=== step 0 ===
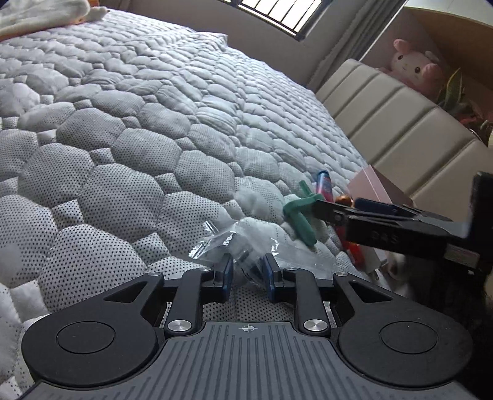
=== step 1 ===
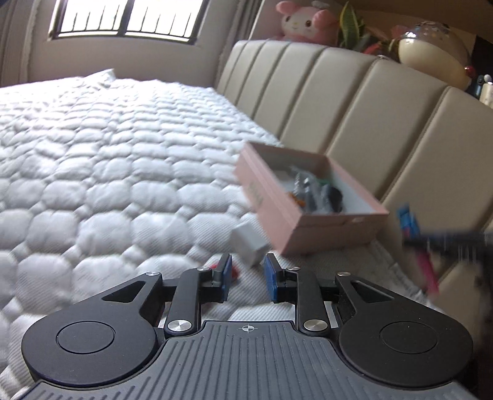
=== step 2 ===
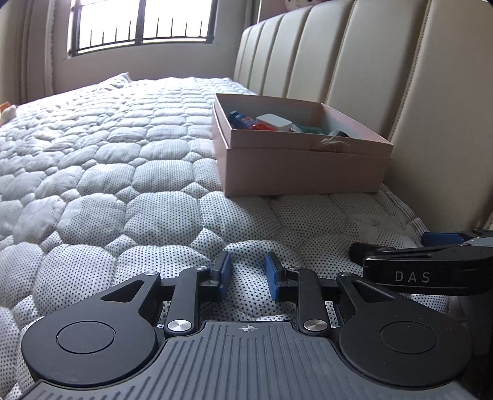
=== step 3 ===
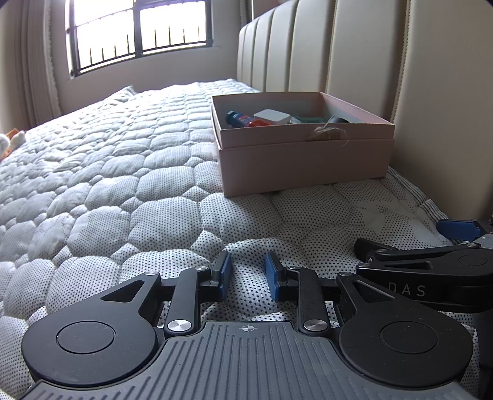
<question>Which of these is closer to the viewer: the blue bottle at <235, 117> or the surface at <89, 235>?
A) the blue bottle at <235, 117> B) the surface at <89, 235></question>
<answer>B</answer>
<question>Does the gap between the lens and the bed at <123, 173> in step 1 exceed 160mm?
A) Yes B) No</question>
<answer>A</answer>
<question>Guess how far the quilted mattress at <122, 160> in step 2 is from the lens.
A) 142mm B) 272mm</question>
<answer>B</answer>
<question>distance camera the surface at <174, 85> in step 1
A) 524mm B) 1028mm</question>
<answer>B</answer>
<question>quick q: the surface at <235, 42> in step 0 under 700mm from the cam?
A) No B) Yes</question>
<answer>A</answer>
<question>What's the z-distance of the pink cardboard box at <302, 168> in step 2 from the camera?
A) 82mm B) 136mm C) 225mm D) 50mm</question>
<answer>C</answer>
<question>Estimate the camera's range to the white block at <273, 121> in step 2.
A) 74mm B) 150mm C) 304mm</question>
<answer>C</answer>
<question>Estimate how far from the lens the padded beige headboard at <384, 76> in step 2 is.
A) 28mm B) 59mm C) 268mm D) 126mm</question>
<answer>C</answer>
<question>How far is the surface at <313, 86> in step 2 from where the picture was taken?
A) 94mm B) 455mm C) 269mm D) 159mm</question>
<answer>B</answer>
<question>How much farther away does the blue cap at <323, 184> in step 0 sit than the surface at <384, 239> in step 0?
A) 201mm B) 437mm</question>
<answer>A</answer>
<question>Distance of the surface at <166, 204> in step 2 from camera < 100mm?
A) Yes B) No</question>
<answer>B</answer>
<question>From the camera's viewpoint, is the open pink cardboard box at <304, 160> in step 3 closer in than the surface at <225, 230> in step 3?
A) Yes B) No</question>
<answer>B</answer>
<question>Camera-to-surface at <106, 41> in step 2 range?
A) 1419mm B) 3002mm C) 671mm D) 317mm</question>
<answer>A</answer>
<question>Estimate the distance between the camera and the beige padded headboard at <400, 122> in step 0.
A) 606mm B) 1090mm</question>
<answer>A</answer>
